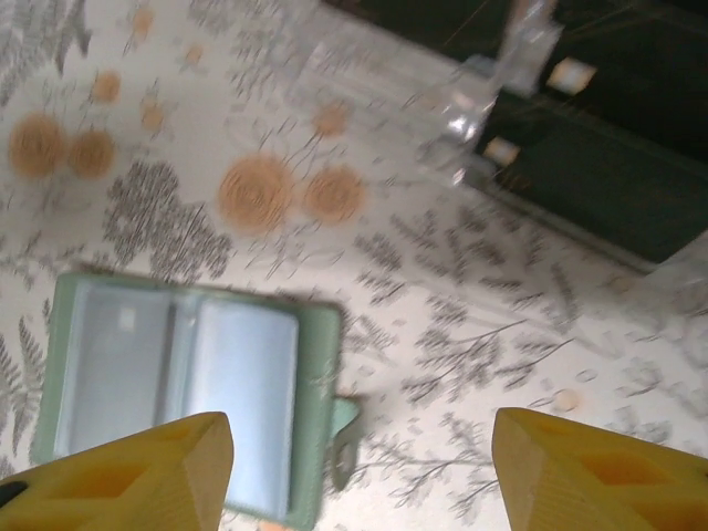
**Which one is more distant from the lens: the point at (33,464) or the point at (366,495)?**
point at (33,464)

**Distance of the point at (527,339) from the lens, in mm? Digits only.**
188

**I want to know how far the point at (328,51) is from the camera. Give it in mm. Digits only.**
218

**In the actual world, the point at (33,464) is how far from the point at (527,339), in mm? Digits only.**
271

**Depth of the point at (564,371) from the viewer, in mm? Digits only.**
183

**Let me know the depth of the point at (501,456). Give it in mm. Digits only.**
89

